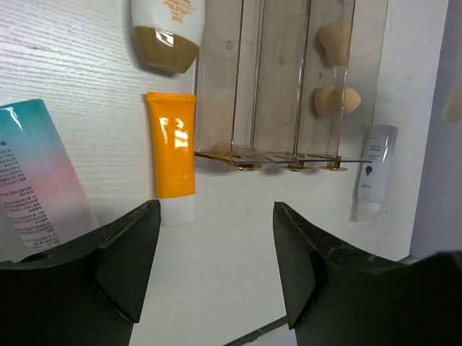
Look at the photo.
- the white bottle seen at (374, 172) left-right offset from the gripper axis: right 9.8 in
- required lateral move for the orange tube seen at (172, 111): left
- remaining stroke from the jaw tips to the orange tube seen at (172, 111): 4.5 in
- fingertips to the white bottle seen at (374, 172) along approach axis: 8.5 in
